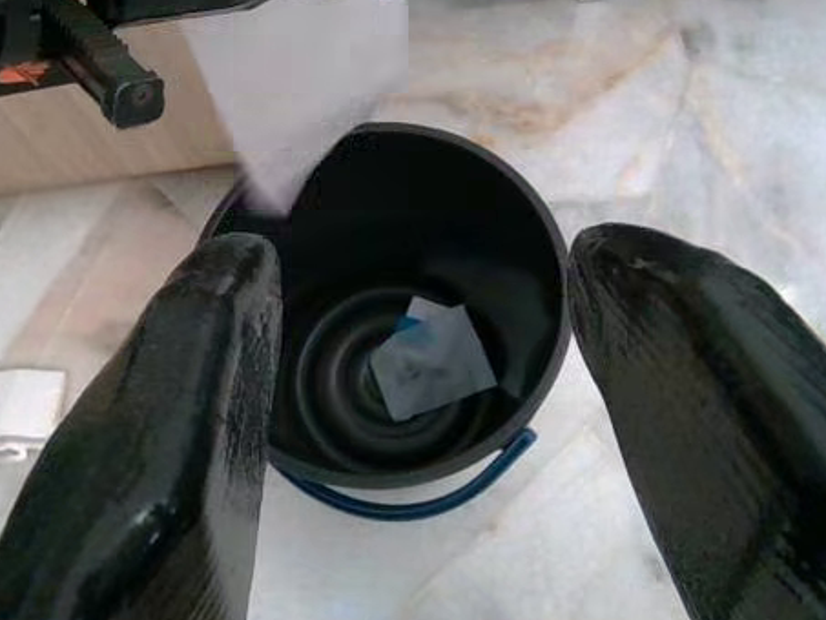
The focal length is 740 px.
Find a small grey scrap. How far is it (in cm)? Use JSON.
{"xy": [434, 358], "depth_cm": 78.2}
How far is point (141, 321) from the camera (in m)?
0.07
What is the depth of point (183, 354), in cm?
6.6
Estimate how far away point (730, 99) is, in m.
0.89
